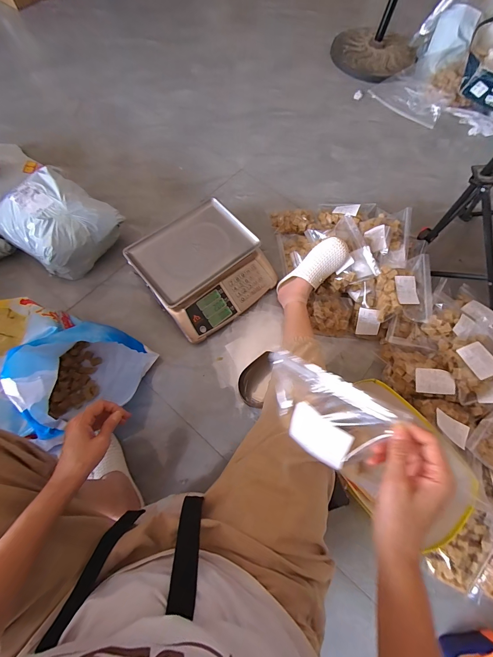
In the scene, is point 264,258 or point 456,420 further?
point 264,258

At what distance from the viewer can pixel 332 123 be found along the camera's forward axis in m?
1.175

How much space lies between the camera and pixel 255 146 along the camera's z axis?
1.109 metres

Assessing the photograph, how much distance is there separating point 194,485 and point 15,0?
204.5 centimetres

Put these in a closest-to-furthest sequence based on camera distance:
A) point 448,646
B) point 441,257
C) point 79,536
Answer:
point 79,536, point 448,646, point 441,257

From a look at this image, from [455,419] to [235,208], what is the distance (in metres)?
0.878

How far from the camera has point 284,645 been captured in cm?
34.1

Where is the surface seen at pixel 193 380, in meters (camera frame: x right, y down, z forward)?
(-0.149, 0.146, 0.816)

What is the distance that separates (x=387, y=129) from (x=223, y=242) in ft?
3.098

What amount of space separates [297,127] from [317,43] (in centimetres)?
72.0

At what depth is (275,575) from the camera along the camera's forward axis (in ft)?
1.336

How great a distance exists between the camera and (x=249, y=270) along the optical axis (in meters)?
0.857

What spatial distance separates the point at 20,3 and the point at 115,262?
53.45 inches

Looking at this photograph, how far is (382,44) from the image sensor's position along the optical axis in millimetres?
1266

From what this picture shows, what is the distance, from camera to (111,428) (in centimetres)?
45.1

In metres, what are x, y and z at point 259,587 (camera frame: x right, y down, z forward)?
(0.018, 0.368, 0.415)

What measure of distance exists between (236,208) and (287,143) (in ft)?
1.230

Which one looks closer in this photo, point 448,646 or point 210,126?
point 448,646

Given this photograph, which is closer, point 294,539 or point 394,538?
point 394,538

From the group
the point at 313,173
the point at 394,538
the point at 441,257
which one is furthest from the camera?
the point at 313,173

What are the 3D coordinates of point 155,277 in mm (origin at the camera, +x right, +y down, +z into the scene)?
(-240, -134, 773)

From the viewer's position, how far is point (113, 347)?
0.817 meters

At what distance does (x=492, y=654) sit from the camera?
56.6 centimetres
